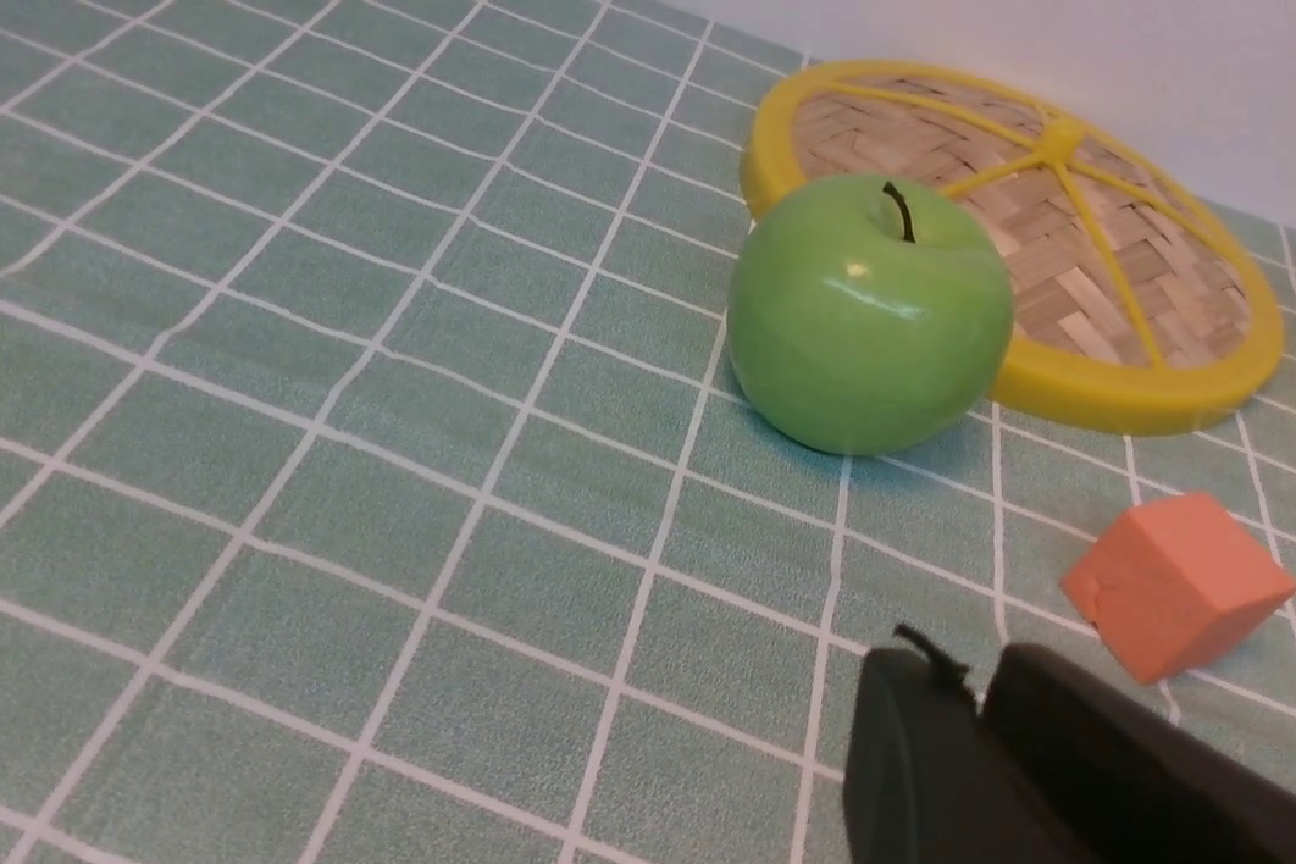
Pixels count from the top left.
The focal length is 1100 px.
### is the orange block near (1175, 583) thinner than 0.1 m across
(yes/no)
yes

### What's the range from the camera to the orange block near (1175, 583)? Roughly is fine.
approximately 29 cm

